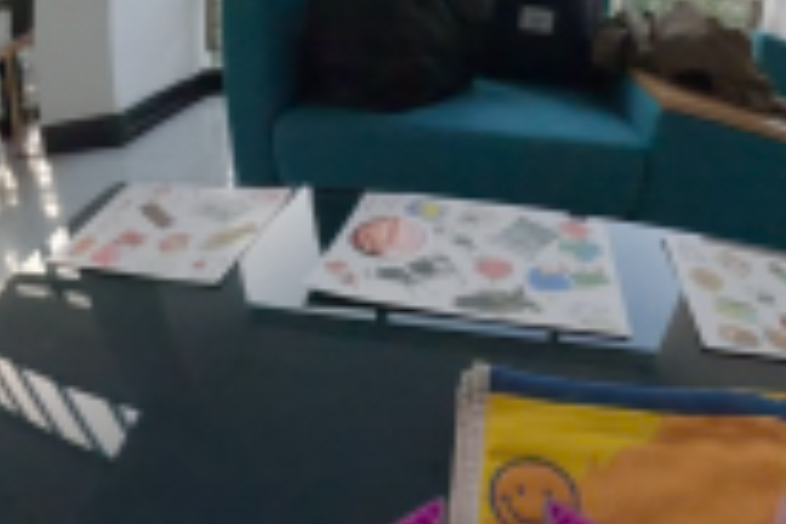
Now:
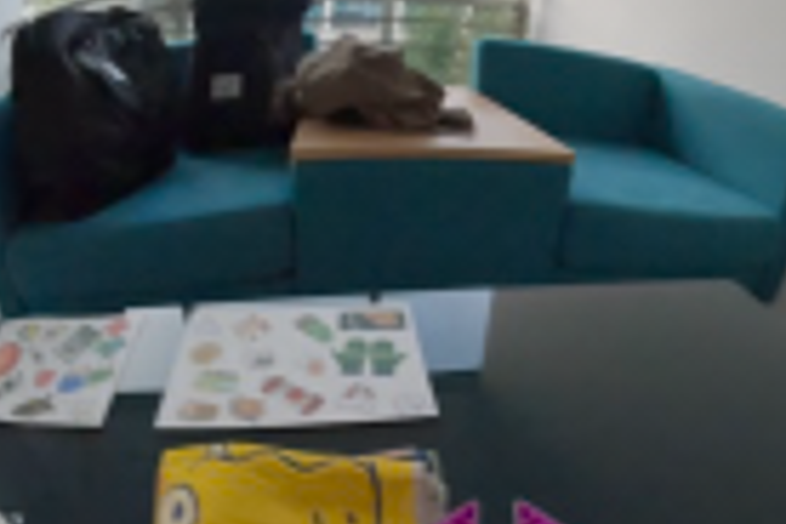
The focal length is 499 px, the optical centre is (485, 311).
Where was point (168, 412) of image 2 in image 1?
[704, 330]
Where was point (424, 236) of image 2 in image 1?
[759, 210]
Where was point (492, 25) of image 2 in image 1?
[726, 16]
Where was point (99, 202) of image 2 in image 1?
[415, 100]
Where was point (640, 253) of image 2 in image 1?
out of view
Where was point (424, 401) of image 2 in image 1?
out of view
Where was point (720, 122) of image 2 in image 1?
out of view
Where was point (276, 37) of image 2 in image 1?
out of view
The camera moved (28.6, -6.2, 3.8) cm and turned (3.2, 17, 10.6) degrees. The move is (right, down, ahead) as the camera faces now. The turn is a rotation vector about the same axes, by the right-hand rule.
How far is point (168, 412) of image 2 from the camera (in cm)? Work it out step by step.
In image 1: (704, 330)
Lens distortion: too large to triangulate
Depth ≈ 30.8 cm
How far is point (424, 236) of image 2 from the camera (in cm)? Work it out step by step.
In image 1: (759, 210)
Lens distortion: too large to triangulate
Depth ≈ 79.3 cm
